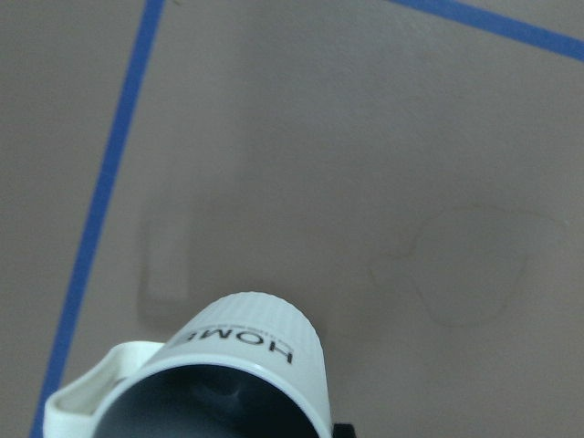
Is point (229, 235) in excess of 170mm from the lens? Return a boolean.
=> true
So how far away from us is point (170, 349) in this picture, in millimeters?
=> about 143mm
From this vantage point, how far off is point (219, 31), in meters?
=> about 0.229m
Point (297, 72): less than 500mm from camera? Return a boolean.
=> true
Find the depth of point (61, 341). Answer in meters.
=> about 0.240m
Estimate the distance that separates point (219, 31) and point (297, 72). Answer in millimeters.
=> about 48mm
